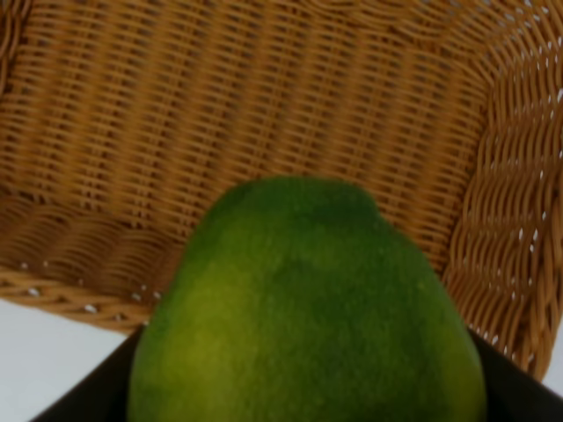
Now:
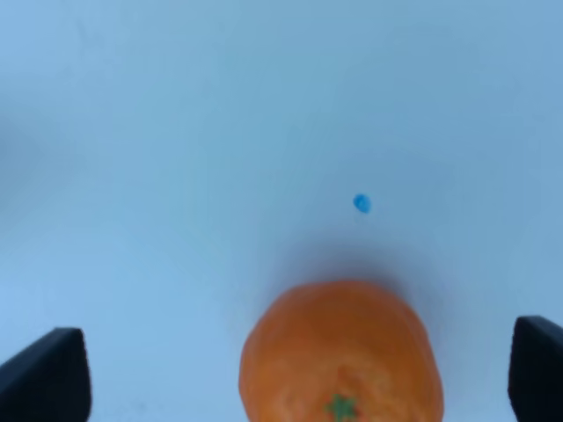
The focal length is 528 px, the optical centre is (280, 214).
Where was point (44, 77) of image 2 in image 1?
out of view
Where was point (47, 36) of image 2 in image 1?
out of view
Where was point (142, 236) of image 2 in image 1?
out of view
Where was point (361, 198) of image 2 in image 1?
out of view
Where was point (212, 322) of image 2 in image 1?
out of view
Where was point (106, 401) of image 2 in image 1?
out of view
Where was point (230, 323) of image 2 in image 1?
out of view
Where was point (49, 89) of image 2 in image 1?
out of view
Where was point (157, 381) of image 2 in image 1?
out of view
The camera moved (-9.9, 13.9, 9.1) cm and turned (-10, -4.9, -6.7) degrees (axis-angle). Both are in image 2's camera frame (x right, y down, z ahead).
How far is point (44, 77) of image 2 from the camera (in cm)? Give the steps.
In image 1: out of view, so can't triangulate
Estimated depth ≈ 21.9 cm
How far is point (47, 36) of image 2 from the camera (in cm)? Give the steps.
In image 1: out of view, so can't triangulate
Estimated depth ≈ 21.7 cm
